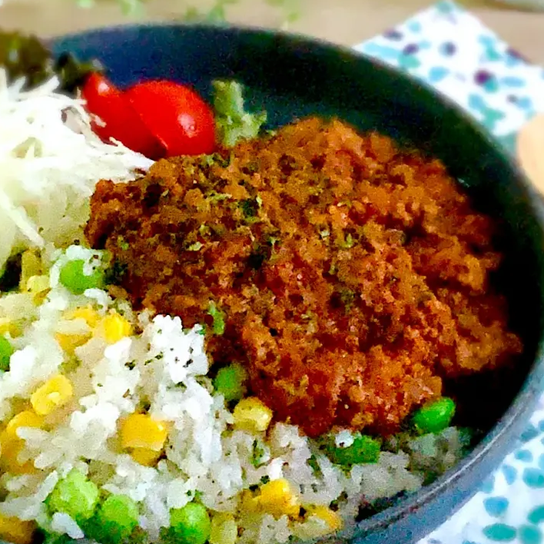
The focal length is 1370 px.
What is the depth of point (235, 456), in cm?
29.0
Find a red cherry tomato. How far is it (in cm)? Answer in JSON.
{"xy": [175, 116], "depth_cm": 34.6}
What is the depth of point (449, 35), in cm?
43.0
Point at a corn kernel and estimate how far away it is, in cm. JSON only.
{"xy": [274, 500], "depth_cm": 28.1}
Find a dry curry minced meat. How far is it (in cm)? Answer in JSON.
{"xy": [316, 271], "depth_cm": 29.9}
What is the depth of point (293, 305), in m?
0.30
